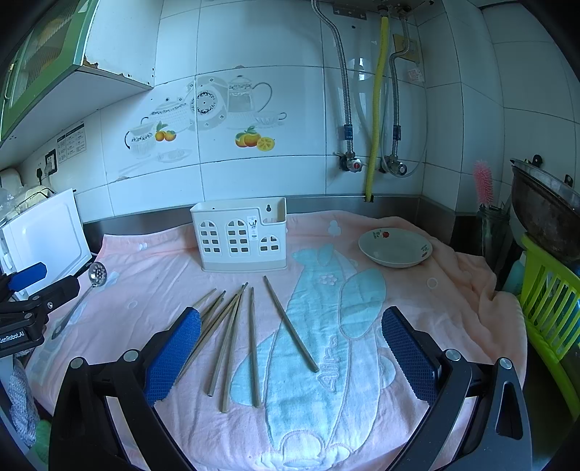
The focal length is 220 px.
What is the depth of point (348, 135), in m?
0.491
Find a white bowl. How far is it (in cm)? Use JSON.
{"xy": [393, 247], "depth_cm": 52.0}
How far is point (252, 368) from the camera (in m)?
0.261
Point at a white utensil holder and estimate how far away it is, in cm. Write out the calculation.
Location: (240, 234)
Edge pixels: (237, 199), (242, 271)
Apparent size = √((242 - 237)² + (271 - 199)²) = 72 px
Physical size ≈ 15.6 cm
Distance from the camera = focal length × physical size / apparent size = 220 × 15.6 / 72 = 47.7 cm
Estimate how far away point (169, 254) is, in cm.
54.3
